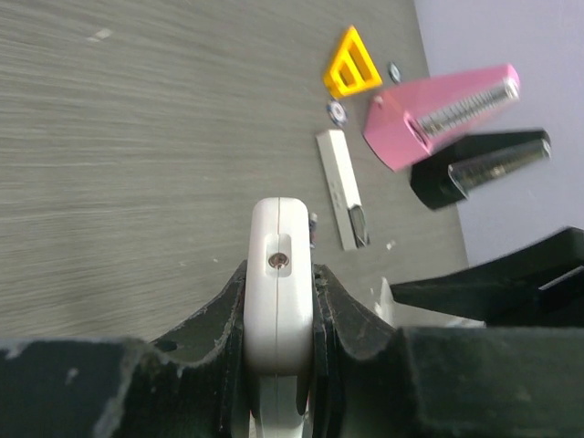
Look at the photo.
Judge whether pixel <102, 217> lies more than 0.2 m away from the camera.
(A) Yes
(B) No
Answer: A
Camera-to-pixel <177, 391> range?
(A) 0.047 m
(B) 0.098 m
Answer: A
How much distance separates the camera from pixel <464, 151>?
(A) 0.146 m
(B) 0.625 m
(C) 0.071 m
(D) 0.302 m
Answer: B
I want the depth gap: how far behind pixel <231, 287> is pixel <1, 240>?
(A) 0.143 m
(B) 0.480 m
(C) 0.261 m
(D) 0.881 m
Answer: A
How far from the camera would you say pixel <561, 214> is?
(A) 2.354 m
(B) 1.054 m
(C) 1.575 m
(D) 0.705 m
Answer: D
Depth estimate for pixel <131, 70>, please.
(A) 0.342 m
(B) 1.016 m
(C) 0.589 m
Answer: A
